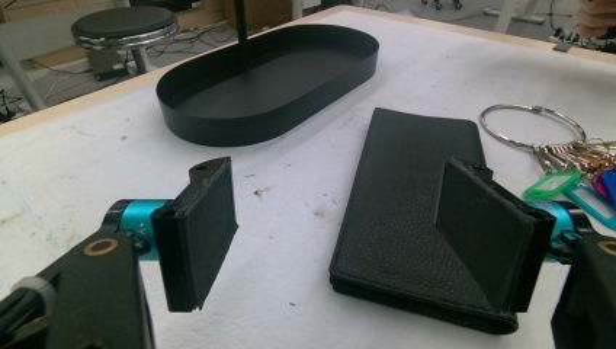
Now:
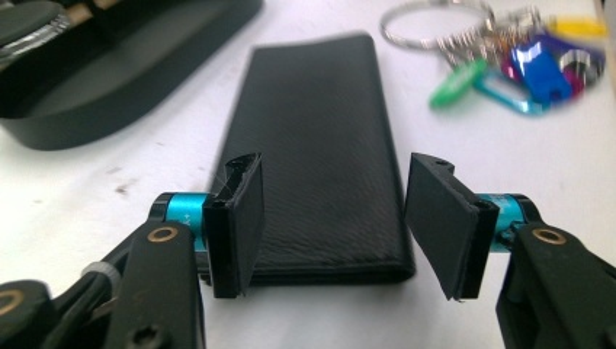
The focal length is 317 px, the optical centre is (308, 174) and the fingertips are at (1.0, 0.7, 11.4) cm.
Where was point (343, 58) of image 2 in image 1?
[454, 139]
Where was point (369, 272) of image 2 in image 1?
[480, 317]
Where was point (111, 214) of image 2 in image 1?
[249, 210]
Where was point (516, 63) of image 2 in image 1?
[606, 182]
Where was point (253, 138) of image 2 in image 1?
[377, 185]
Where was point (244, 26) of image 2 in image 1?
[360, 86]
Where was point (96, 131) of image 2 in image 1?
[231, 140]
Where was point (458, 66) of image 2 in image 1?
[551, 170]
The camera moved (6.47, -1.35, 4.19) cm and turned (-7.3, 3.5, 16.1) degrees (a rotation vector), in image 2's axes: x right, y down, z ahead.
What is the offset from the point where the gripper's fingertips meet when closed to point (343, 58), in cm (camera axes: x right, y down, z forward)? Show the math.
In image 1: (454, 139)
Lens distortion: small
With the camera's turn undone = (454, 139) rotated by (7.3, -3.5, -16.1) degrees = (414, 62)
Disparity in x = 414 - 343 = 71 px
Pixels from centre = 414 - 308 = 106 px
Depth = (focal length * move right - pixels from centre * move ahead) / disparity = (317 * 6.47 - 106 * 4.19) / 71 = (2050.99 - 444.14) / 71 = 1606.85 / 71 = 22.6 cm
Right of the camera = (x - centre x) * depth / focal length = (343 - 308) * 22.6 / 317 = 2.5 cm
Down from the camera = (y - centre y) * depth / focal length = (58 - 174) * 22.6 / 317 = -8.3 cm
From the fingertips = (right, down, depth) - fingertips = (2.5, -8.3, 22.6) - (1.0, 0.7, 11.4) = (1.5, -9.0, 11.2) cm
Would the fingertips close on that exact spot? no
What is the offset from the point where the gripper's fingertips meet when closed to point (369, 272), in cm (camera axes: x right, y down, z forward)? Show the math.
In image 1: (480, 317)
Lens distortion: small
With the camera's turn undone = (480, 317) rotated by (7.3, -3.5, -16.1) degrees = (475, 222)
Disparity in x = 475 - 369 = 106 px
Pixels from centre = 475 - 308 = 167 px
Depth = (focal length * move right - pixels from centre * move ahead) / disparity = (317 * 6.47 - 167 * 4.19) / 106 = (2050.99 - 699.73) / 106 = 1351.26 / 106 = 12.7 cm
Right of the camera = (x - centre x) * depth / focal length = (369 - 308) * 12.7 / 317 = 2.4 cm
Down from the camera = (y - centre y) * depth / focal length = (272 - 174) * 12.7 / 317 = 3.9 cm
From the fingertips = (right, down, depth) - fingertips = (2.4, 3.9, 12.7) - (1.0, 0.7, 11.4) = (1.4, 3.2, 1.3) cm
Would the fingertips close on that exact spot? no
